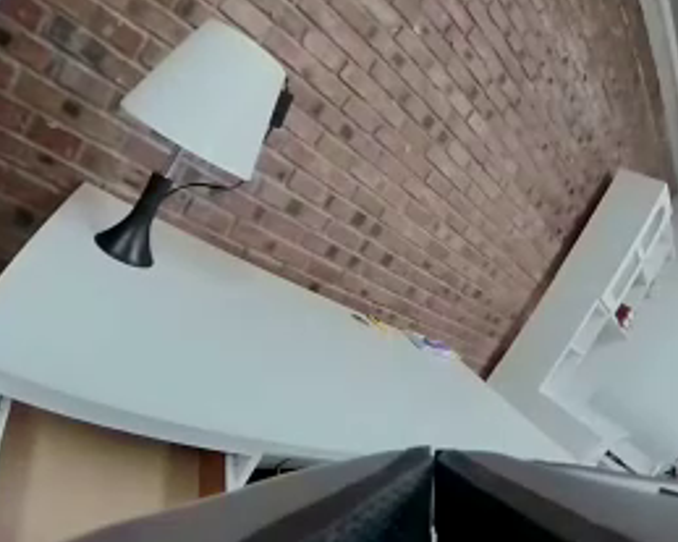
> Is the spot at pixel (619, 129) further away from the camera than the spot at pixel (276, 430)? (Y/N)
Y
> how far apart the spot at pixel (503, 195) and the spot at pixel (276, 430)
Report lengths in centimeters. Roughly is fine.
127 centimeters
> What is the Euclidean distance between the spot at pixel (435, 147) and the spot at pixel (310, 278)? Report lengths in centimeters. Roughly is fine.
55 centimeters
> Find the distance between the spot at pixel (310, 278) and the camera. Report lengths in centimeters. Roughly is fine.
116 centimeters
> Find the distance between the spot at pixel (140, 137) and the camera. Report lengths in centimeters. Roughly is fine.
80 centimeters
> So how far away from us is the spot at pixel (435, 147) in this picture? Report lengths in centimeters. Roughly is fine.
116 centimeters
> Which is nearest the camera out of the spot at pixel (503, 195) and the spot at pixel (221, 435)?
the spot at pixel (221, 435)
